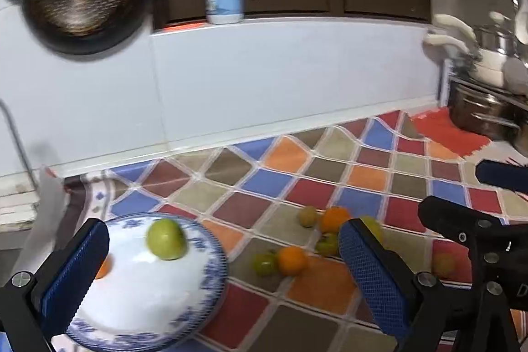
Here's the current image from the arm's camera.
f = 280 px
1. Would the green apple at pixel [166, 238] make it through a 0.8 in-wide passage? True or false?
false
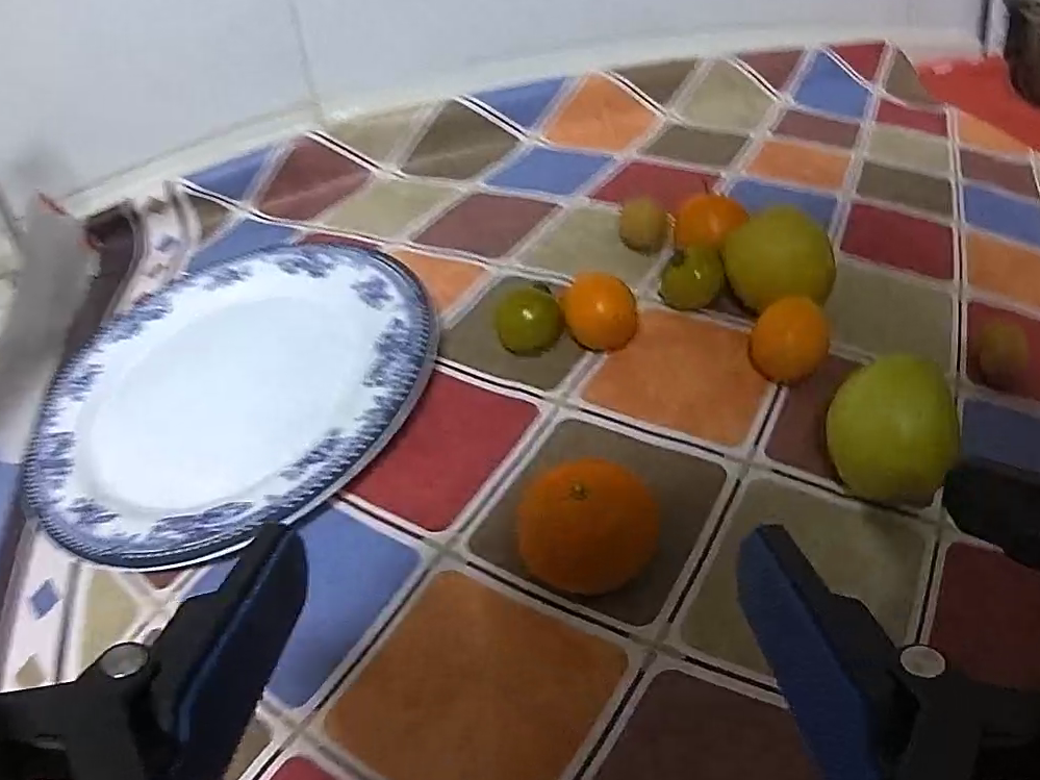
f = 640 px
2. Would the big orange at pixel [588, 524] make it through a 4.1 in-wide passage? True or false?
true
